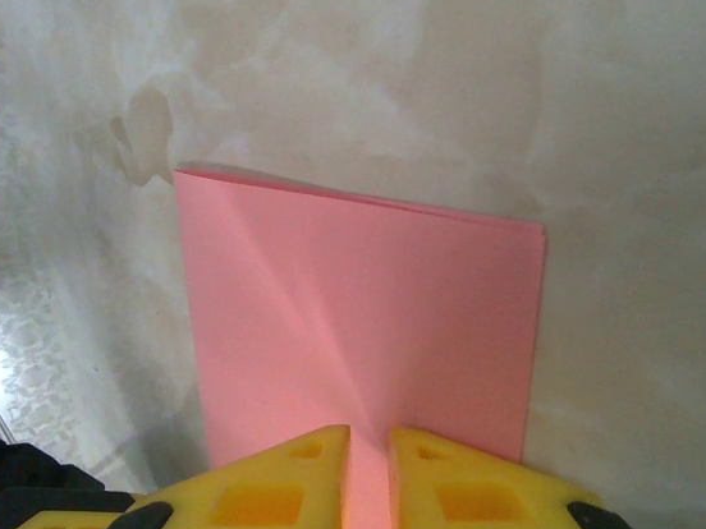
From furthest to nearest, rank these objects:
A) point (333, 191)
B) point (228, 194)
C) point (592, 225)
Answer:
point (228, 194), point (333, 191), point (592, 225)

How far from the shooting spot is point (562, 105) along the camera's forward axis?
0.059m

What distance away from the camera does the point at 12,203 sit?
0.883ft

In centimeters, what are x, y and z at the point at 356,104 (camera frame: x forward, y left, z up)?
(8.2, -0.1, 2.6)

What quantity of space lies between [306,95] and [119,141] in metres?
0.088

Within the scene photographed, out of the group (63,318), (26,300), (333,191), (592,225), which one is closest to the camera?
(592,225)

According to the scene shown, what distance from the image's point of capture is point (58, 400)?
0.299 m

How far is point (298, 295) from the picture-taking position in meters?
0.105

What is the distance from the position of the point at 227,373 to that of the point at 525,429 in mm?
87

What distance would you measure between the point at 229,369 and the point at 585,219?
10.2 cm

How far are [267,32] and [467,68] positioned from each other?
0.147 ft

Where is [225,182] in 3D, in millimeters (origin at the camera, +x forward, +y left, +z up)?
(115, 29, 19)

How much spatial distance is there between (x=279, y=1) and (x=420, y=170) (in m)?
0.043

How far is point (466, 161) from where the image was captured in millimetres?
70

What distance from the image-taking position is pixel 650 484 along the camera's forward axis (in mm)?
61

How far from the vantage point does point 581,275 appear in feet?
0.203

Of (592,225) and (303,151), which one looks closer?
(592,225)

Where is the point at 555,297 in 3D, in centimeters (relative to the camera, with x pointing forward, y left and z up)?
(6.5, -2.7, -0.4)

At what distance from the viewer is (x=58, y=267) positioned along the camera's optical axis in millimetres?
232

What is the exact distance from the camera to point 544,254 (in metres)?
0.065

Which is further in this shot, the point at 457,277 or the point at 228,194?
the point at 228,194

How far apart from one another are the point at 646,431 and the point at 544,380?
0.54 inches
